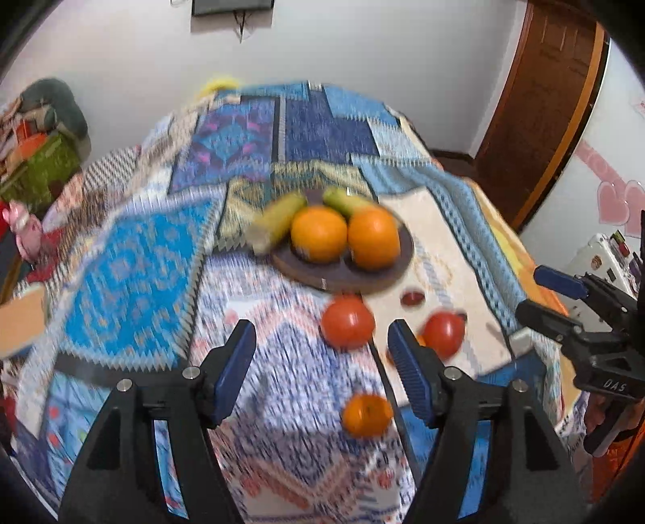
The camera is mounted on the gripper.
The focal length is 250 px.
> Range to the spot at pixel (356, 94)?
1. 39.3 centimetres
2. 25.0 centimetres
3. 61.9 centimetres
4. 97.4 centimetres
3.
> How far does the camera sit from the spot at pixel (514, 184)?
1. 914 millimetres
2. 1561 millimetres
2.
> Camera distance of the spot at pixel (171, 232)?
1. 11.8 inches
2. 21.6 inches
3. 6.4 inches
1.
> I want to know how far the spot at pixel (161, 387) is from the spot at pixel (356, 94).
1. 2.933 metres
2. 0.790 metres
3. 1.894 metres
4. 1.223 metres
2.
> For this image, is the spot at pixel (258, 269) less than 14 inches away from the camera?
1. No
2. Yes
2.
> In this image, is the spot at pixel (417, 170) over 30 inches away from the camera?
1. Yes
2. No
2.
